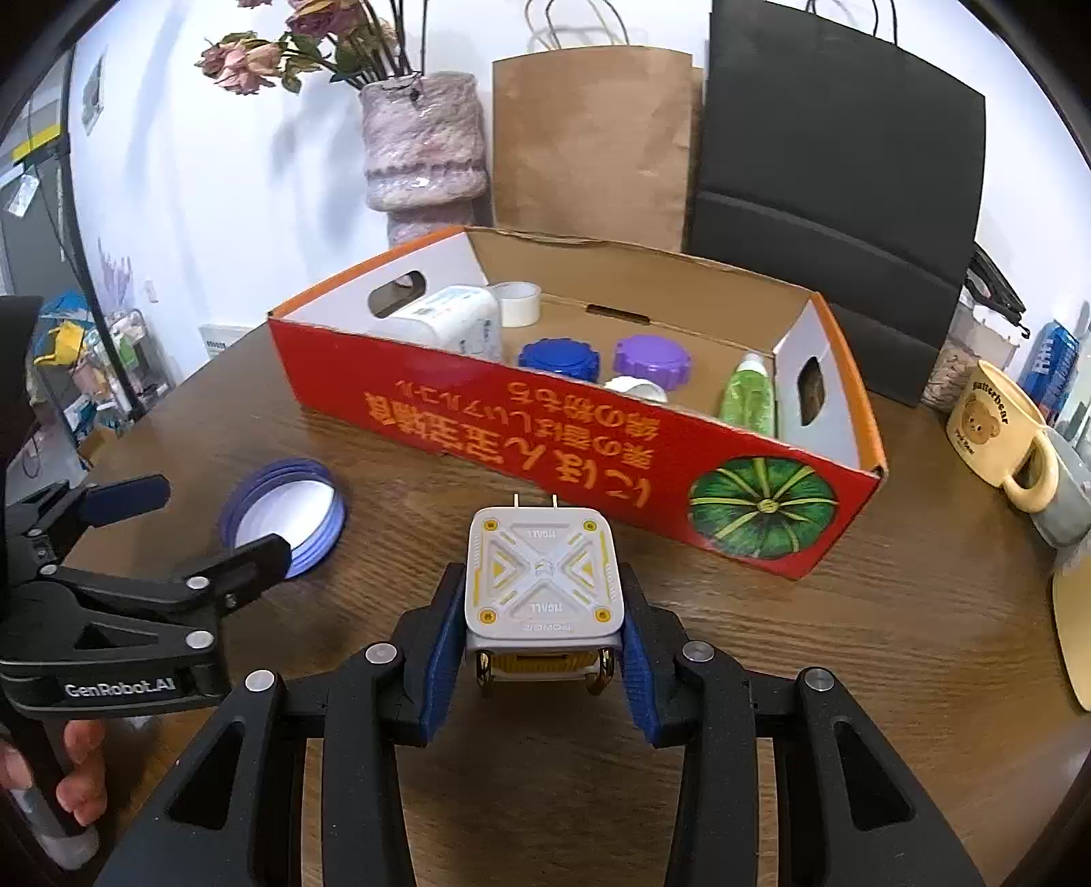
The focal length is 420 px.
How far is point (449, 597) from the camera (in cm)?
9.4
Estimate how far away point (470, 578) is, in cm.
9.8
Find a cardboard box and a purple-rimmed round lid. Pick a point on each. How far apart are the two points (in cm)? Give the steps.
Cardboard box: pixel (676, 472), depth ≈ 15.0 cm
Purple-rimmed round lid: pixel (653, 358), depth ≈ 25.9 cm
Difference in the image plane ≈ 7.5 cm
Depth difference = 25.9 - 15.0 = 10.9 cm
Straight-line distance = sqrt(difference in the image plane^2 + depth difference^2) = sqrt(7.5^2 + 10.9^2) = 13.2 cm
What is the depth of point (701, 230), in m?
0.276
